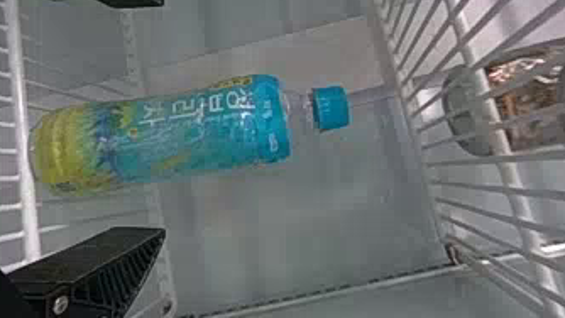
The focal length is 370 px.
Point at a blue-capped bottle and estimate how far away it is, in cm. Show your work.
Pixel: (107, 144)
Edge pixels: (30, 159), (347, 104)
Apparent size = √((347 − 30)² + (159 − 104)²) = 322 px
Physical size ≈ 20.5 cm
Distance from the camera = focal length × physical size / apparent size = 370 × 20.5 / 322 = 23.6 cm
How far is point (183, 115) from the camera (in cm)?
23.2
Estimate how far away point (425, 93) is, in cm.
37.3
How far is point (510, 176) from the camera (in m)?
0.197
